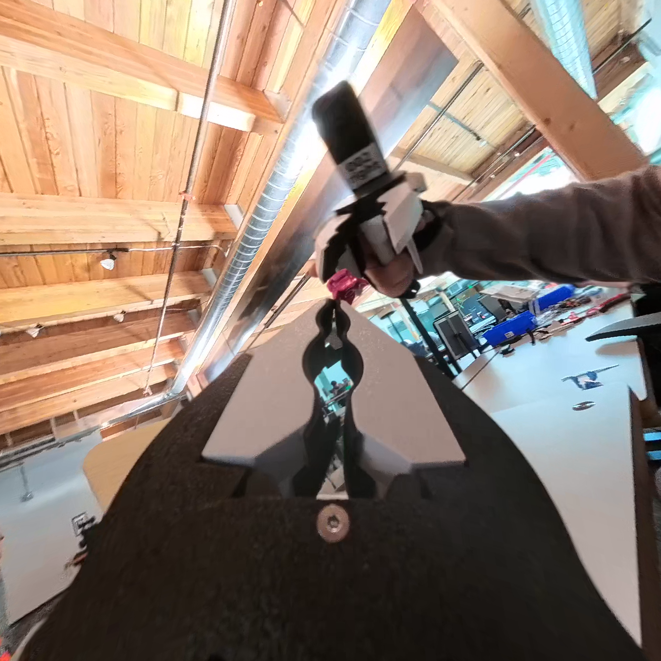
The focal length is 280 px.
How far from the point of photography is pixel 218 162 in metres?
2.69

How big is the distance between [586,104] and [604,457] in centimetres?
163.2

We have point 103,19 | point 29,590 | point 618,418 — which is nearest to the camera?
point 618,418

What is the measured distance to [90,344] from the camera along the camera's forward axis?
4012 millimetres

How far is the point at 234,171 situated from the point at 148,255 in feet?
4.86

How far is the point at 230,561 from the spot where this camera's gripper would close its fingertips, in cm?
12.1

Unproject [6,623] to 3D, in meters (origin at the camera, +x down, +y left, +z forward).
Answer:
(4.334, 4.787, 4.100)

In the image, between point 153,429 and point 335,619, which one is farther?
point 153,429

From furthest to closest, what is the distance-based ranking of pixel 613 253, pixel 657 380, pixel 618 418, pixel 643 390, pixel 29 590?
pixel 29 590, pixel 657 380, pixel 643 390, pixel 618 418, pixel 613 253

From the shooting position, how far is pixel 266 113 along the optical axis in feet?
7.16

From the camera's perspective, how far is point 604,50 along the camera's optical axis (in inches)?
157.30

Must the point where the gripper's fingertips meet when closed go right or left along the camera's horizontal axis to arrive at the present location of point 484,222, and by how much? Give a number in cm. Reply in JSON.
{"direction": "right", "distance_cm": 16.8}

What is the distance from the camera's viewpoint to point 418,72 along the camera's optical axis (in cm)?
180.8

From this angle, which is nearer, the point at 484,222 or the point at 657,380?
the point at 484,222

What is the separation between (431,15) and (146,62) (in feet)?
6.97

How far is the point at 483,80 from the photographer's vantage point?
3499mm

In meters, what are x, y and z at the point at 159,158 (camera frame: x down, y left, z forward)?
(-1.481, 1.475, 2.394)

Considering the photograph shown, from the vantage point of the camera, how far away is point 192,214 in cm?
290.3

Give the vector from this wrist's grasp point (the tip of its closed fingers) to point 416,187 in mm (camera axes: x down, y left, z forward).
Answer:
(-90, -63, 51)

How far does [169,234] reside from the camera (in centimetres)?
269.9

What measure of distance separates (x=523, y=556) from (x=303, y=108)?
2.32 m

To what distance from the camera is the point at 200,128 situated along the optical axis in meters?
1.81

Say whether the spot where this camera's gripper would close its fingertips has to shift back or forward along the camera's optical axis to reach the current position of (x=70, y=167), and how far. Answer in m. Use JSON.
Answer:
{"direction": "forward", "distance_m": 1.969}

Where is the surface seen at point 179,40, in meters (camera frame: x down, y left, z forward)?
(-1.880, 0.978, 1.798)

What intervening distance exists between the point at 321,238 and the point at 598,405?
22.82 inches

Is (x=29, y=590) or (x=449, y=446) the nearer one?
(x=449, y=446)

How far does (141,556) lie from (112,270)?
417.4 centimetres
